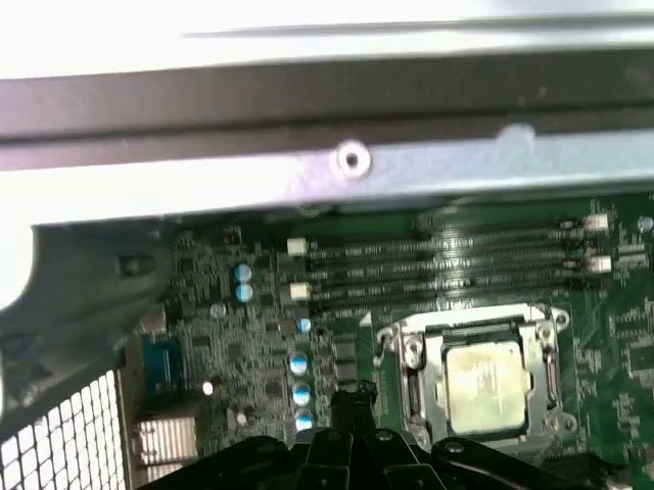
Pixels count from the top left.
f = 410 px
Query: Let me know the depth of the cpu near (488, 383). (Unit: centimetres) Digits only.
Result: 20.2
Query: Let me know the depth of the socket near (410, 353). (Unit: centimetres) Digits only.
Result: 20.3
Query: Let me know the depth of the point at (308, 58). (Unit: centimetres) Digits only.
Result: 5.2
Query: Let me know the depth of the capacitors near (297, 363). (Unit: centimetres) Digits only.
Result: 19.5
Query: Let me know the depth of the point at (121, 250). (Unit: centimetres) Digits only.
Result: 11.0
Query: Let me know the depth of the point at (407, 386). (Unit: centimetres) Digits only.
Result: 20.4
